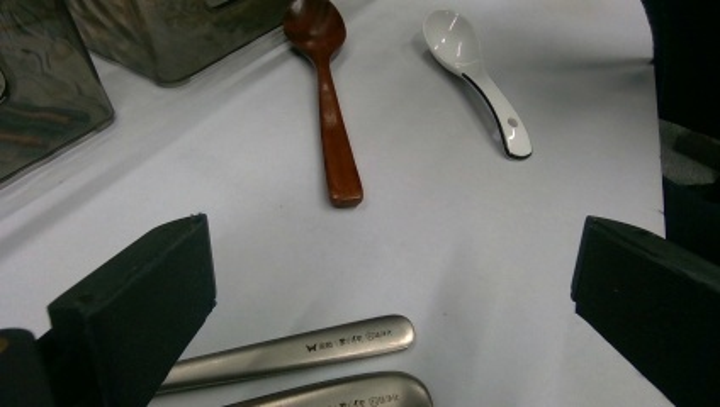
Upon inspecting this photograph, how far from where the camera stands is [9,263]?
130 millimetres

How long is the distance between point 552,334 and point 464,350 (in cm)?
3.7

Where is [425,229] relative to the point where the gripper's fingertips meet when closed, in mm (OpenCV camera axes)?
(20, 4, 51)

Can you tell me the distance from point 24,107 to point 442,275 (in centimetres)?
17.9

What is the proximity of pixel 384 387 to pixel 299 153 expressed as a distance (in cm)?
11.5

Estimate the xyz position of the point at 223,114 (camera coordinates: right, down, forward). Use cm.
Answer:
(-7.3, -4.8, 19.7)

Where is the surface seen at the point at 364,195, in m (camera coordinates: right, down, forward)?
(0.002, -0.004, 0.173)

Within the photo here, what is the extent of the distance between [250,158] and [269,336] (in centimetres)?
8.9

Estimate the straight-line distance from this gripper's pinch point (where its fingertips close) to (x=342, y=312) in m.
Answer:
0.042

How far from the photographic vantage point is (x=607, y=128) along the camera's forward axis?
23.7 centimetres

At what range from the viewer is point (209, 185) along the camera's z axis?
0.542 feet

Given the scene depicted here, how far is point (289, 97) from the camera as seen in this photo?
214 mm

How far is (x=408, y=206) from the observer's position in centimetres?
17.3

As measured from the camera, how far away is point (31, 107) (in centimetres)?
14.6

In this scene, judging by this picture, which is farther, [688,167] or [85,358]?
[688,167]

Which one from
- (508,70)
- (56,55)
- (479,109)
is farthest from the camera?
(508,70)

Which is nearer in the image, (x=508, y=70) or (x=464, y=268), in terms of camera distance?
(x=464, y=268)

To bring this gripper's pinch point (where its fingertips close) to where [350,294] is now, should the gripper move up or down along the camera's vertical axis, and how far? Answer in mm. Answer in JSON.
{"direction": "down", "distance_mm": 27}

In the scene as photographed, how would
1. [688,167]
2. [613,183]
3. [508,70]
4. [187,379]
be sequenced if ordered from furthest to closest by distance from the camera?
[688,167] > [508,70] > [613,183] > [187,379]

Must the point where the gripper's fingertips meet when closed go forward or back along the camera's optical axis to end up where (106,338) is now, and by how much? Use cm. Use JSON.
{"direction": "back", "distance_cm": 6.0}

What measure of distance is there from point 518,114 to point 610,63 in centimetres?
13.3

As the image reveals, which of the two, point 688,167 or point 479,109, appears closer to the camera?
point 479,109

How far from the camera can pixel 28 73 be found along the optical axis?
14.0 centimetres

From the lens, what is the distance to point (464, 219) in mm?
172

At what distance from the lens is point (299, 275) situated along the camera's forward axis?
0.143 metres

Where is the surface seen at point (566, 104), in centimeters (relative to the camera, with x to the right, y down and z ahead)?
(14.0, -6.8, 24.9)

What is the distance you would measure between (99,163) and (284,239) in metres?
0.093
